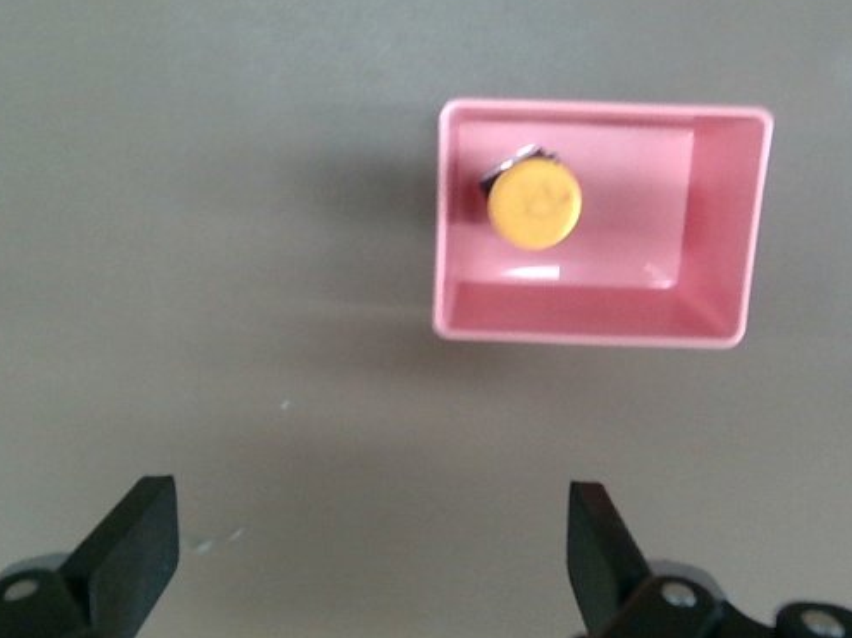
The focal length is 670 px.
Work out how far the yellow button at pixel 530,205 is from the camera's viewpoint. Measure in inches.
Its depth is about 11.2 inches.
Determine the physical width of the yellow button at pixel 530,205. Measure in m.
roughly 0.040 metres
